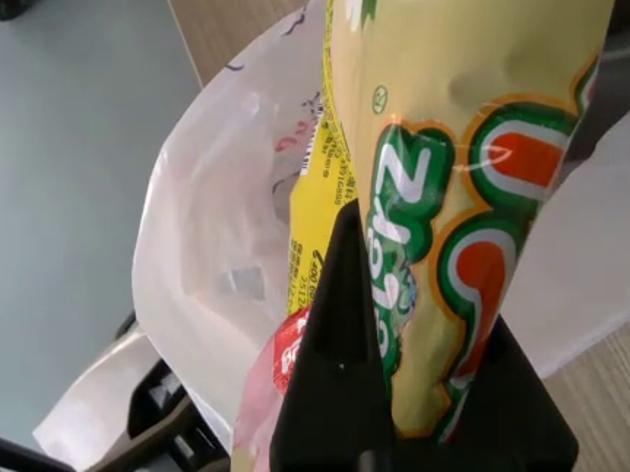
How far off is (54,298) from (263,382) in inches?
53.76

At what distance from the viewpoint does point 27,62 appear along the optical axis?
1514 mm

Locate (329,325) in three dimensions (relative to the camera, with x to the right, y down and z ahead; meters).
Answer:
(0.003, 0.015, 0.081)

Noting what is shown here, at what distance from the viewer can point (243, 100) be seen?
216mm

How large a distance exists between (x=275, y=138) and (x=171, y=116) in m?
1.132

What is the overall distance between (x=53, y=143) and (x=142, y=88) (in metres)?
0.318

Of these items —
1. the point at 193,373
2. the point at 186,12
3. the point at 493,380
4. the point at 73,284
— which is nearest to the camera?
the point at 493,380

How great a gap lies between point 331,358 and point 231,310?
0.164m

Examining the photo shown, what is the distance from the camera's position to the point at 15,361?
1.310 m

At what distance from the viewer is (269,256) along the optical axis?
0.846 feet

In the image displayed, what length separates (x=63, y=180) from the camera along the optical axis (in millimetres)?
1362

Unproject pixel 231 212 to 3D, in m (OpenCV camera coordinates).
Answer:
(-0.041, -0.011, 0.242)

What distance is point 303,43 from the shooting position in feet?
0.731

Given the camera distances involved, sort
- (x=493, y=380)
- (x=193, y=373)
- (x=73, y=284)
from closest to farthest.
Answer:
(x=493, y=380) < (x=193, y=373) < (x=73, y=284)

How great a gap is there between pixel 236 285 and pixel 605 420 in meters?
0.194

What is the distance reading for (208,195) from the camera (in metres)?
0.230

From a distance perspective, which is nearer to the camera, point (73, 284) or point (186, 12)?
point (186, 12)

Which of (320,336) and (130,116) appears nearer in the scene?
(320,336)

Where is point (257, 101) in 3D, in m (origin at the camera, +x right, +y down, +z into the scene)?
(-0.025, -0.060, 0.217)

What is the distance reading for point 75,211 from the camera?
132.4 centimetres

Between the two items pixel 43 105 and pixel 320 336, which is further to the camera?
pixel 43 105

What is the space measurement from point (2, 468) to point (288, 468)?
2.207 feet

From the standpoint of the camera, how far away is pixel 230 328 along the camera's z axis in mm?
226
